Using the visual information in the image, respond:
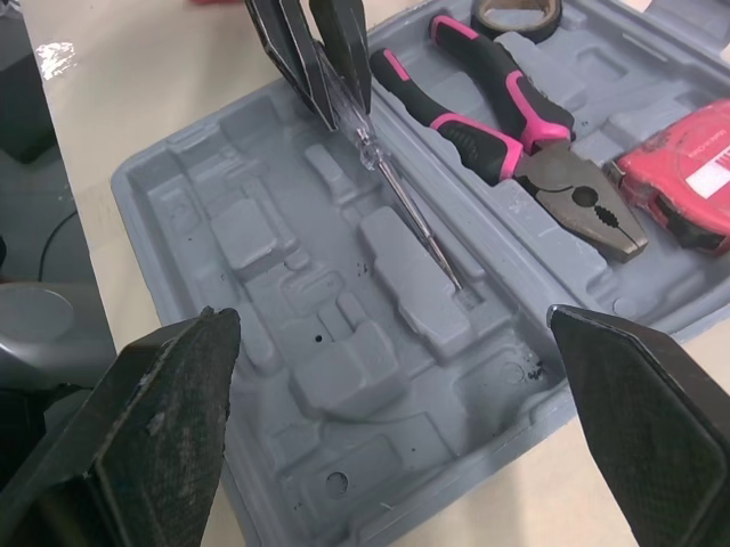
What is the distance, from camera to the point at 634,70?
0.643 feet

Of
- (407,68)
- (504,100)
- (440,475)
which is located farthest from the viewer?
(407,68)

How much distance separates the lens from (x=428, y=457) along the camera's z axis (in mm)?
139

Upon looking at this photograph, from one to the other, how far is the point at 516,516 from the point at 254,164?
0.578ft

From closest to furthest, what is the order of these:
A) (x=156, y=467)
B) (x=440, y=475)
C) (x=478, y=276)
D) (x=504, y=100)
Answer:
(x=156, y=467)
(x=440, y=475)
(x=478, y=276)
(x=504, y=100)

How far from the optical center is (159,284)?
0.178m

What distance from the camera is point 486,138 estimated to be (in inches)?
7.17

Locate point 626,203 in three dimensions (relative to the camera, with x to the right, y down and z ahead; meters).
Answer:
(0.096, -0.026, 0.164)

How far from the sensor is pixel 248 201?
7.37 inches

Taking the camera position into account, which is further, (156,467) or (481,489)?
(481,489)

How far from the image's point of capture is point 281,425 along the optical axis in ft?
0.502

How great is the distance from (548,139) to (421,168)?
5.2cm

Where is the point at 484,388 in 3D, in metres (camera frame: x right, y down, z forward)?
(0.038, 0.036, 0.145)

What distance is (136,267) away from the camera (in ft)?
0.680

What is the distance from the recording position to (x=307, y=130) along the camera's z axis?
21.2cm

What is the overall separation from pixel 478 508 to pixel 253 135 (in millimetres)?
186

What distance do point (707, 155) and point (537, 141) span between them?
57 mm

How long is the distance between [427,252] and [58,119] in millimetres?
251

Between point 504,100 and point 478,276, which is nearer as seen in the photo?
point 478,276

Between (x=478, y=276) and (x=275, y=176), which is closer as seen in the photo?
(x=478, y=276)

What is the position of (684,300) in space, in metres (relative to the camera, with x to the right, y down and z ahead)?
(0.107, 0.008, 0.148)

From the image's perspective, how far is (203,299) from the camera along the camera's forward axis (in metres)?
0.183

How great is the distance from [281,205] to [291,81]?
5.1 centimetres
